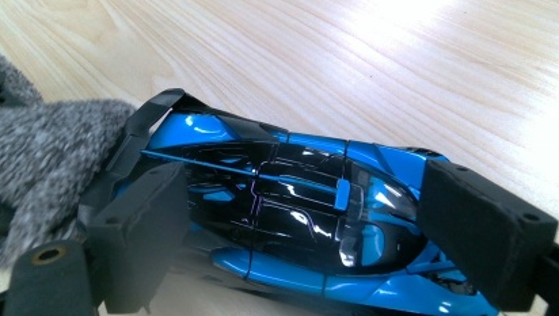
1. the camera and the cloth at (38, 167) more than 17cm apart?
No.
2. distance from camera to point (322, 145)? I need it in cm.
11.3cm.
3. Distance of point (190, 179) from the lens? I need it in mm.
108mm.
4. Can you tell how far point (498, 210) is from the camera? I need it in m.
0.063m.
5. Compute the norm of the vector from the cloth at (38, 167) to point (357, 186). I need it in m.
0.109m.
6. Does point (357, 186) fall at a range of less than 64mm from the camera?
No.
